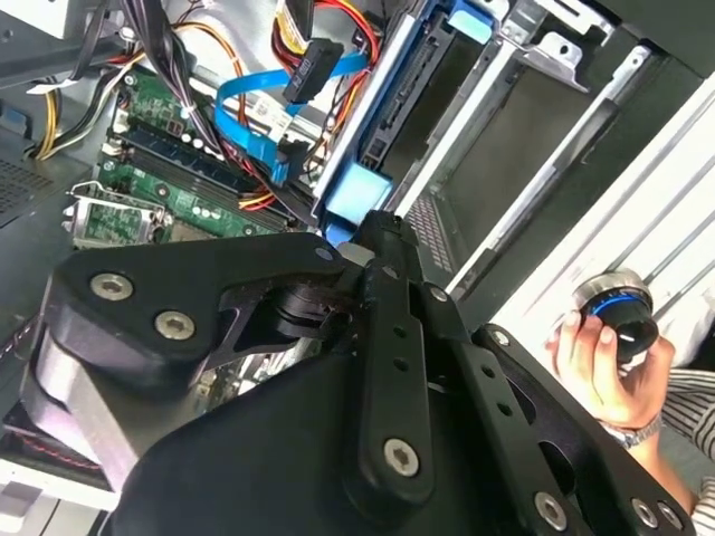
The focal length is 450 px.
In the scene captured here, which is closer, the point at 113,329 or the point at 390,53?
the point at 113,329

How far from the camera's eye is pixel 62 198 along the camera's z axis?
326 mm

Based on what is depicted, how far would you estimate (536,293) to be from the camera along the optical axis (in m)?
0.427

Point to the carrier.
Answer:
(358, 184)

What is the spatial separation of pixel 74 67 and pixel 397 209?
0.193 metres

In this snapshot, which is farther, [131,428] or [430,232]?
[430,232]

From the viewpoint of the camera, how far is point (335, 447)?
6.8 cm

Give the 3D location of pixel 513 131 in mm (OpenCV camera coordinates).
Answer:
(99, -85, 277)

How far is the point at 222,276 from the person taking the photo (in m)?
0.086

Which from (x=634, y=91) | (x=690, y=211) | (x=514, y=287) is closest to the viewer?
(x=634, y=91)

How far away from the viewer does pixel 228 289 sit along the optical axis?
0.085 m

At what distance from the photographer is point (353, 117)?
0.197 meters

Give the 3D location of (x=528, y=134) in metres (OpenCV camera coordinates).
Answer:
(0.099, -0.075, 0.252)

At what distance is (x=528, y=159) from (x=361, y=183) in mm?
100

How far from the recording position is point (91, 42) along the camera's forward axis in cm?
23.5

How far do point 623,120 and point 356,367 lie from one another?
0.154 m

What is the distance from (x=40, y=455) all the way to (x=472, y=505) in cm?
35.2

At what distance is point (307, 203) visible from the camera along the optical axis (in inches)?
11.18
